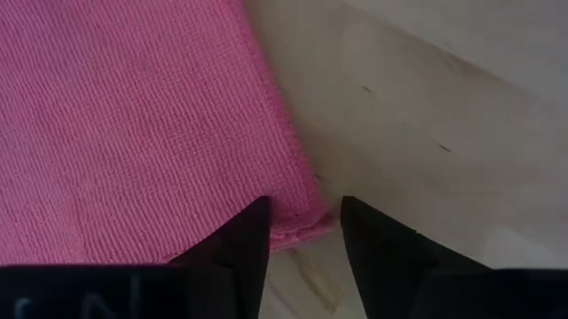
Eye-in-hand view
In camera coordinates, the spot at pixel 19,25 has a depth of 11.8 centimetres.
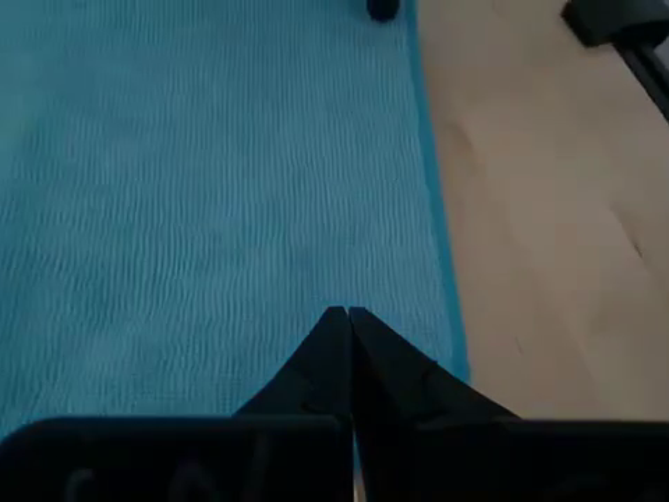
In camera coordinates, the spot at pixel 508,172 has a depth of 19.1 centimetres.
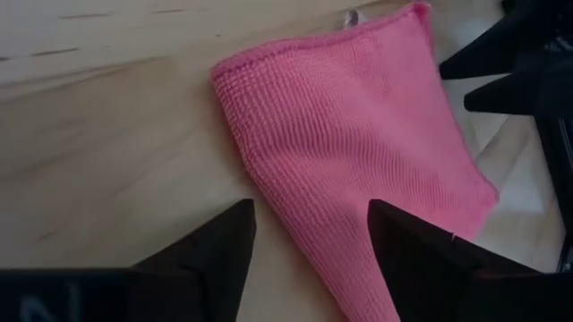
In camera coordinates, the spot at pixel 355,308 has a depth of 11.4 centimetres.
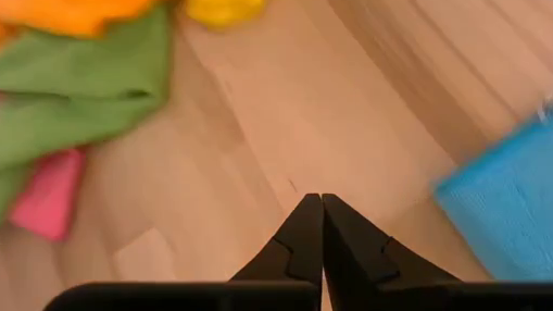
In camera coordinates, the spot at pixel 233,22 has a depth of 29.5 centimetres.
